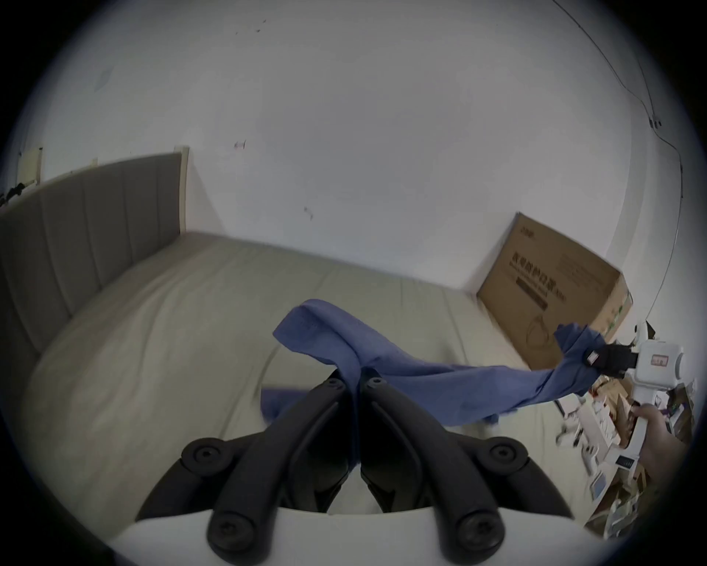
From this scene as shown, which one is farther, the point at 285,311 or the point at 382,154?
the point at 382,154

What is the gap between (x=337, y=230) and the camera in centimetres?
82.0

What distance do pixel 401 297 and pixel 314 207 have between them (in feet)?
1.558

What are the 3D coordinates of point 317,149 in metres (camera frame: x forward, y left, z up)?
(0.655, 0.133, 0.488)

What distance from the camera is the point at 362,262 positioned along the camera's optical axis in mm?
898

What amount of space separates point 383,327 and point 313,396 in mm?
496

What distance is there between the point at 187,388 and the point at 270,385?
155mm

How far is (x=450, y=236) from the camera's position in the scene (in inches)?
33.42

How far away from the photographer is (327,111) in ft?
1.900

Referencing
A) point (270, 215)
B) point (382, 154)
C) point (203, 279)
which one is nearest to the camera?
point (203, 279)

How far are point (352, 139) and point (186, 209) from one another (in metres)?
0.778

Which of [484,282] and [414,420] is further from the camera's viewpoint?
[484,282]

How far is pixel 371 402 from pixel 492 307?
1045 mm

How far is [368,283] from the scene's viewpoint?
76.1 centimetres

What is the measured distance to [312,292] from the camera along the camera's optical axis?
0.616m

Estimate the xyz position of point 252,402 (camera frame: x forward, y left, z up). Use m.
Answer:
(0.288, 0.170, -0.198)

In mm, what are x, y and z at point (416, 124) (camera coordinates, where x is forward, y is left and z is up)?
(609, -233, 593)

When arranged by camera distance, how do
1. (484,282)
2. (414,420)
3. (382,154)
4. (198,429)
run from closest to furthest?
(414,420)
(198,429)
(382,154)
(484,282)

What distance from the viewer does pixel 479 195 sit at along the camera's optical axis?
29.66 inches

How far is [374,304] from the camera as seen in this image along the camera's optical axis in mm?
651

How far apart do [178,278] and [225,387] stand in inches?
15.49

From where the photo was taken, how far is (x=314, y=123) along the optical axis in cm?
60.2

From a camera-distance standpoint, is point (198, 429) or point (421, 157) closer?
point (198, 429)
